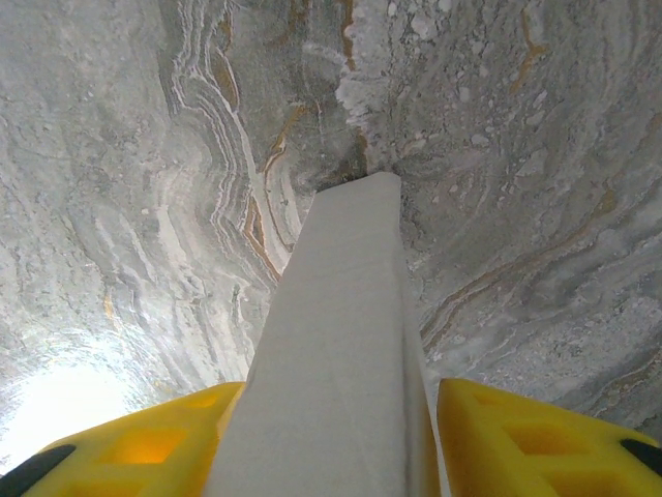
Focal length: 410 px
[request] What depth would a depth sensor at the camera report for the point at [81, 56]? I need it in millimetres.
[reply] 111 millimetres.
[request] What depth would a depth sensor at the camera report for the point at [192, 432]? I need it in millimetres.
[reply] 67 millimetres.
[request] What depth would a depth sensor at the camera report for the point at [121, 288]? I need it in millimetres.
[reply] 167 millimetres.
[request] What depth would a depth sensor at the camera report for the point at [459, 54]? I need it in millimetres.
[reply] 111 millimetres.
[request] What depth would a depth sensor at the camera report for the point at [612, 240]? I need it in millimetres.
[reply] 151 millimetres.
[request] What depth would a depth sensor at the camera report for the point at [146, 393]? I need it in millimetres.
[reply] 217 millimetres.
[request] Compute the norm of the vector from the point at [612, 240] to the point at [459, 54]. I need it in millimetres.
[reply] 95 millimetres.
